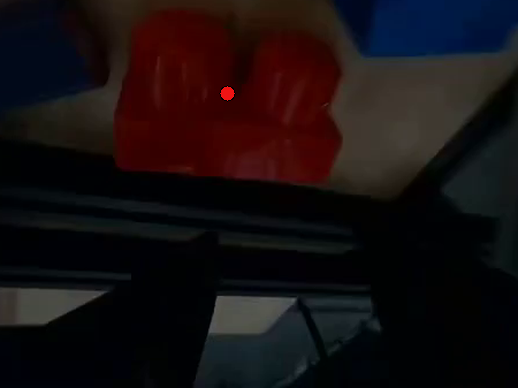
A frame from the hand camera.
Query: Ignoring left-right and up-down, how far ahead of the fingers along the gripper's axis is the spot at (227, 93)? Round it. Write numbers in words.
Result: one centimetre
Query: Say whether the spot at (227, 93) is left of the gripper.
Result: yep
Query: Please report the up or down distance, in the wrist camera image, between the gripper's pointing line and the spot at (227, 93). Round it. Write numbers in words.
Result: four centimetres up
